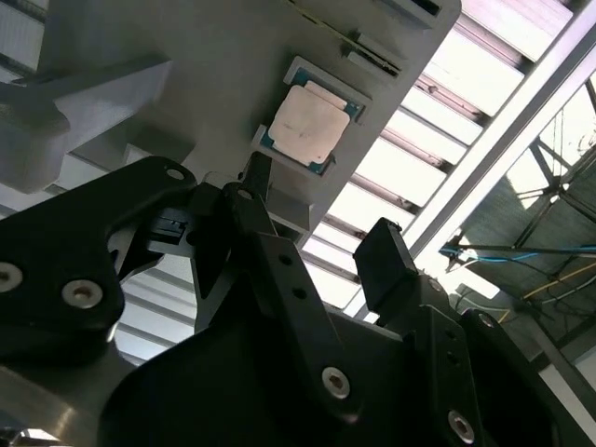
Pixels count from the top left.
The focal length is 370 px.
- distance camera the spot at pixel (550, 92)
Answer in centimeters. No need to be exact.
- About 24 cm.
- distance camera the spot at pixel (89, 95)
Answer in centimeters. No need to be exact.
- About 15 cm.
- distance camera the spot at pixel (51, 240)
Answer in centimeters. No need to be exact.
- About 7 cm.
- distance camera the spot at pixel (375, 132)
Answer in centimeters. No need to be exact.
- About 25 cm.
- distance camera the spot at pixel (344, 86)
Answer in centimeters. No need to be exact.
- About 23 cm.
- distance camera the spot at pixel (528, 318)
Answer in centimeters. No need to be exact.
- About 130 cm.
